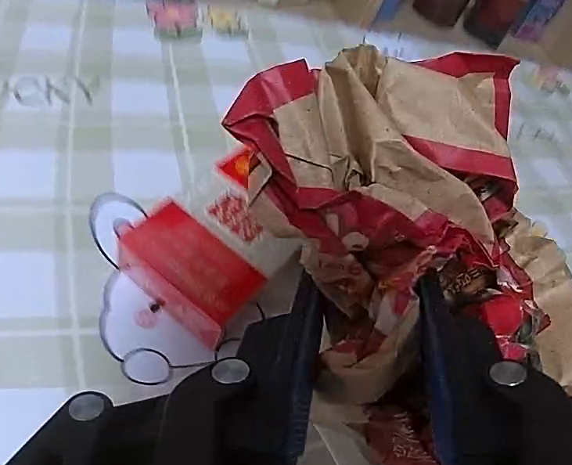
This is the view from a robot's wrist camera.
Say the depth of the small red-and-white carton at (190, 264). Answer: 18.9 cm
Can you measure the small red-and-white carton at (190, 264) to the crumpled brown-and-red paper bag at (409, 185)? Answer: 10.7 cm
The spot at pixel (147, 42): more than 25 cm from the lens or not? Answer: yes
If you measured from the camera, would the spot at pixel (226, 415) or the crumpled brown-and-red paper bag at (409, 185) be closer? Answer: the spot at pixel (226, 415)
Distance of the spot at pixel (226, 415) relative to the spot at pixel (35, 238)? Answer: 16.0 cm
Hey, which is nearer the camera, the spot at pixel (35, 238) or the spot at pixel (2, 408)? Answer: the spot at pixel (2, 408)
How far into the scene is the spot at pixel (15, 391), counting from the camera? Answer: 15.5 cm
